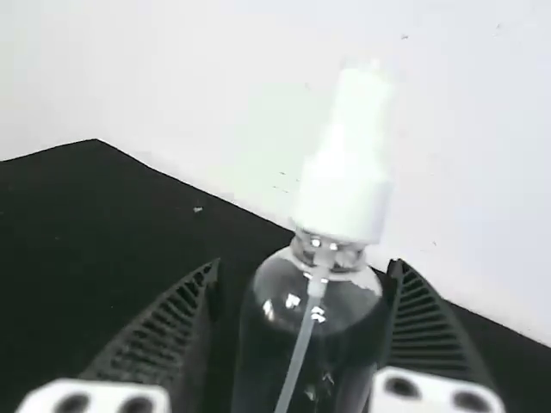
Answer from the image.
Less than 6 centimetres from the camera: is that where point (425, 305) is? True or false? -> false
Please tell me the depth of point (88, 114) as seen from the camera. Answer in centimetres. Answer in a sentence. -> The range from the camera to point (88, 114) is 42.0 centimetres.
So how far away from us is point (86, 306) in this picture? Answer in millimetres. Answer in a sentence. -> The camera sees point (86, 306) at a depth of 205 millimetres.
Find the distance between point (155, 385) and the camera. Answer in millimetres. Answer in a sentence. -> In camera coordinates, point (155, 385) has a depth of 79 millimetres.
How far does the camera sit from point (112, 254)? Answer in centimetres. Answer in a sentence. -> Point (112, 254) appears at a camera distance of 24.6 centimetres.
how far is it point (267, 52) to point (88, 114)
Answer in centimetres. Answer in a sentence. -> The estimated distance from point (88, 114) to point (267, 52) is 23.3 centimetres.
